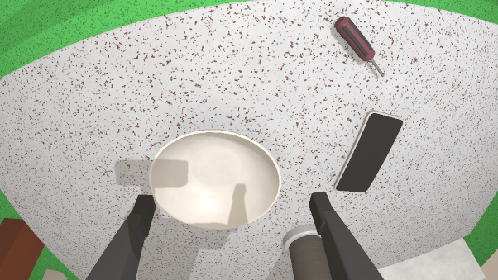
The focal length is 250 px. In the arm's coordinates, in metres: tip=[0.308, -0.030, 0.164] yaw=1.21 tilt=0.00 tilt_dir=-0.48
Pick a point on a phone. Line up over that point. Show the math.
Phone: at (368, 151)
Spot straight below the gripper: (230, 95)
Offset right in the image ~ 0.212 m
Offset up in the image ~ -0.084 m
Image right, in the arm's axes = (cos(yaw), sin(yaw)) = (cos(1.21), sin(1.21)) = (0.353, 0.936)
Image up, in the arm's axes = (-sin(yaw), cos(yaw)) = (-0.936, 0.353)
Move = offset right * image right + offset up * image up = 0.212 * (0.353, 0.936) + (-0.084) * (-0.936, 0.353) = (0.153, 0.169) m
New position = tip + move = (0.308, -0.030) + (0.153, 0.169) = (0.461, 0.139) m
Distance to move = sqrt(0.153**2 + 0.169**2) = 0.228 m
Lined up before moving (within 0.02 m)? 0.228 >= 0.02, so no
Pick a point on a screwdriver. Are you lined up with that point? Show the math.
Screwdriver: at (356, 40)
Spot straight below the gripper: (230, 95)
Offset right in the image ~ 0.146 m
Offset up in the image ~ 0.082 m
Image right, in the arm's axes = (cos(yaw), sin(yaw)) = (cos(1.21), sin(1.21)) = (0.353, 0.936)
Image up, in the arm's axes = (-sin(yaw), cos(yaw)) = (-0.936, 0.353)
Move = offset right * image right + offset up * image up = 0.146 * (0.353, 0.936) + 0.082 * (-0.936, 0.353) = (-0.025, 0.166) m
New position = tip + move = (0.308, -0.030) + (-0.025, 0.166) = (0.283, 0.136) m
Distance to move = sqrt((-0.025)**2 + 0.166**2) = 0.168 m
Lined up (within 0.02 m)? 0.168 >= 0.02, so no
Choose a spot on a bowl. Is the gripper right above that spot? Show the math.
Bowl: at (214, 179)
Spot straight below the gripper: (230, 95)
Offset right in the image ~ -0.027 m
Offset up in the image ~ -0.134 m
Image right, in the arm's axes = (cos(yaw), sin(yaw)) = (cos(1.21), sin(1.21)) = (0.353, 0.936)
Image up, in the arm's axes = (-sin(yaw), cos(yaw)) = (-0.936, 0.353)
Move = offset right * image right + offset up * image up = -0.027 * (0.353, 0.936) + (-0.134) * (-0.936, 0.353) = (0.116, -0.073) m
New position = tip + move = (0.308, -0.030) + (0.116, -0.073) = (0.424, -0.103) m
Distance to move = sqrt(0.116**2 + (-0.073)**2) = 0.137 m
Lined up (within 0.02 m)? 0.137 >= 0.02, so no
